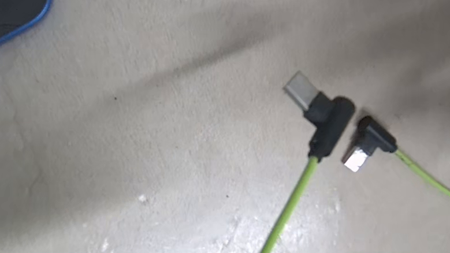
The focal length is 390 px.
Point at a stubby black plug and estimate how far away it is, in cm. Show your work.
Pixel: (371, 136)
Edges: (346, 166), (384, 128)
Span in pixels = sqrt((384 - 346)^2 + (166 - 128)^2) = 54 px
Physical span: about 2.1 cm
Depth = focal length * physical span / span in pixels = 390 * 2.1 / 54 = 15.2 cm
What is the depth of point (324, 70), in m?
0.147
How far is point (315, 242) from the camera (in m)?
0.164
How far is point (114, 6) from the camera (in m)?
0.121
